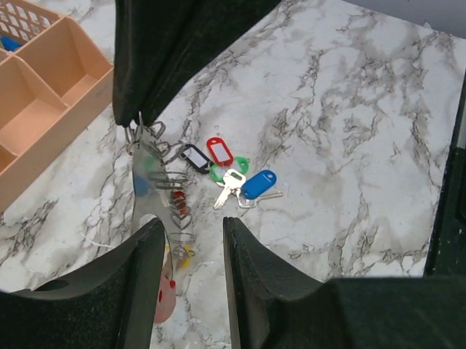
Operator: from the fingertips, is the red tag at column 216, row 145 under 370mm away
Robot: Yes.
